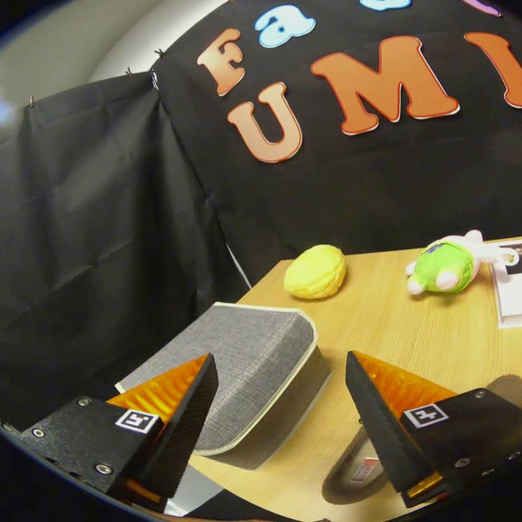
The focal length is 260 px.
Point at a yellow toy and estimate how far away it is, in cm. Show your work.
Pixel: (316, 272)
Edge pixels: (286, 271), (345, 271)
Size in pixels = 345 − 286 = 59 px
Physical size ≈ 15.0 cm
Distance from the camera = focal length × physical size / size in pixels = 260 × 15.0 / 59 = 66.1 cm
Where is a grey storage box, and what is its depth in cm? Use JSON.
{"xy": [261, 339], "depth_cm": 29.2}
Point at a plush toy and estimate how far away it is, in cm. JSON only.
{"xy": [441, 272], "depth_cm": 39.9}
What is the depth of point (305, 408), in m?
0.31
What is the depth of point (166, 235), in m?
1.02
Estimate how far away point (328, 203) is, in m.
0.87
